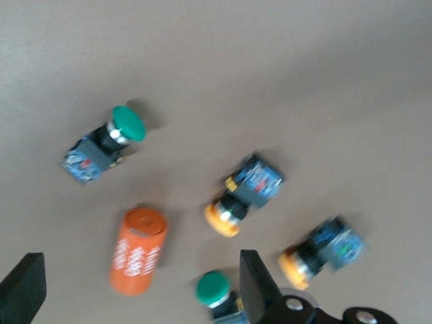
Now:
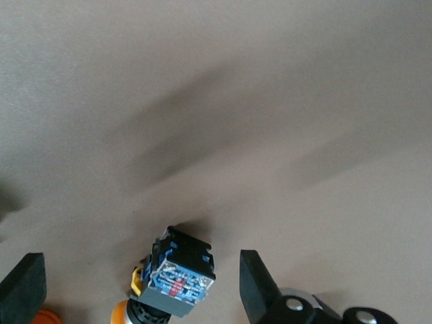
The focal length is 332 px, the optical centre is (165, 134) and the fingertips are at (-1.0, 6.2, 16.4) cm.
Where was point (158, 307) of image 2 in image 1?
[244, 200]
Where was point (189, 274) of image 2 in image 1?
[269, 178]
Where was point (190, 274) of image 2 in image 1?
[270, 177]
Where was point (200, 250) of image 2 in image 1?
[274, 165]
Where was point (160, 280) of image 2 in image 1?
[249, 180]
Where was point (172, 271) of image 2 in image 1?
[259, 174]
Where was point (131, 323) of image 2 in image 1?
[226, 211]
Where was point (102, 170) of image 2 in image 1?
[221, 106]
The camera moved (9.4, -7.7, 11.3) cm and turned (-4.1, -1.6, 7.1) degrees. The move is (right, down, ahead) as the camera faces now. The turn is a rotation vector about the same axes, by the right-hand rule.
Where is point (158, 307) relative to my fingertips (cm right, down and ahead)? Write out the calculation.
Match in image 1: (244, 200)
Lens distortion: small
With the camera's turn undone = (244, 200) rotated by (4.1, 1.6, -7.1) degrees = (259, 165)
Shift in y = 165 - 307 = -142 px
Pixels from centre = 165 - 134 = 31 px
Depth = (focal length · move down - pixels from centre · move ahead) / shift = (332 · (-7.7) - 31 · 11.3) / (-142) = (-2556.4 - 350.3) / (-142) = -2906.7 / (-142) = 20.5 cm
Right of the camera = (x - centre x) · depth / focal length = (158 - 165) · 20.5 / 332 = -0.4 cm
Down from the camera = (y - centre y) · depth / focal length = (307 - 134) · 20.5 / 332 = 10.7 cm
From the fingertips = (right, down, depth) - fingertips = (-0.4, 10.7, 20.5) - (-1.0, 6.2, 16.4) = (0.6, 4.5, 4.1) cm
Is that point where the fingertips would close? no
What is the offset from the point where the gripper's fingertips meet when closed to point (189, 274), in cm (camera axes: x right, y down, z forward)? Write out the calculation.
Match in image 1: (269, 178)
Lens distortion: small
With the camera's turn undone = (269, 178) rotated by (4.1, 1.6, -7.1) degrees = (282, 141)
Shift in y = 141 - 274 = -133 px
Pixels from centre = 141 - 134 = 7 px
Depth = (focal length · move down - pixels from centre · move ahead) / shift = (332 · (-7.7) - 7 · 11.3) / (-133) = (-2556.4 - 79.1) / (-133) = -2635.5 / (-133) = 19.8 cm
Right of the camera ≈ 1.4 cm
Down from the camera ≈ 8.5 cm
From the fingertips = (right, down, depth) - fingertips = (1.4, 8.5, 19.8) - (-1.0, 6.2, 16.4) = (2.4, 2.3, 3.4) cm
Is that point where the fingertips would close? no
